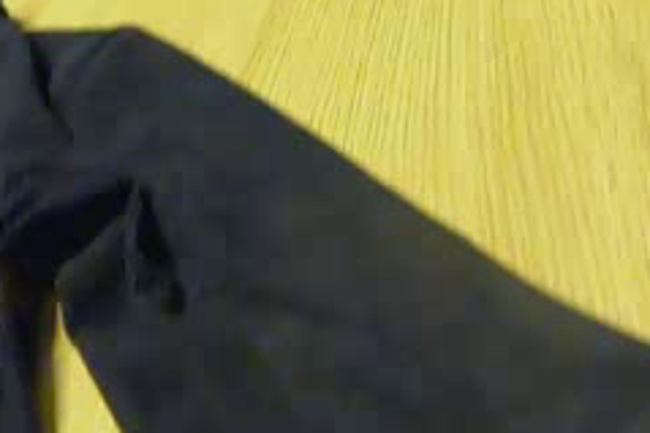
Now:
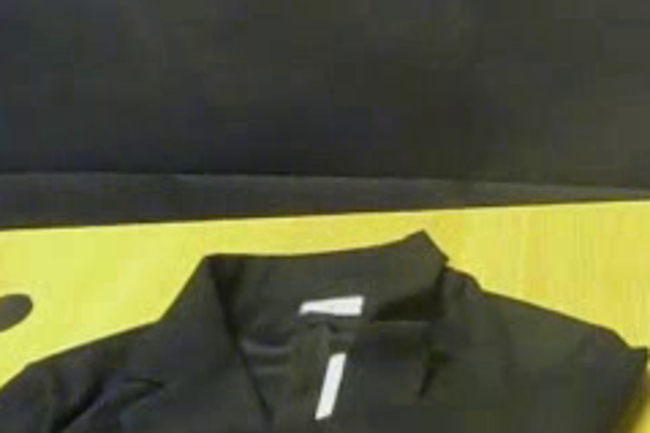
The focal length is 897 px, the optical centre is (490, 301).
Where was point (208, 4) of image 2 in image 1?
out of view
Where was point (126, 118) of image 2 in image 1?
out of view
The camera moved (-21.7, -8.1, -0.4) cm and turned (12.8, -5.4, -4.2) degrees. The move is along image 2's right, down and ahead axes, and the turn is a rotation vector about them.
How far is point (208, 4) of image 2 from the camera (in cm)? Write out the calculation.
Same point in image 1: out of view, so can't triangulate
Estimated depth ≈ 73.5 cm
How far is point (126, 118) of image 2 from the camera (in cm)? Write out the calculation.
Same point in image 1: out of view, so can't triangulate
Estimated depth ≈ 81.7 cm
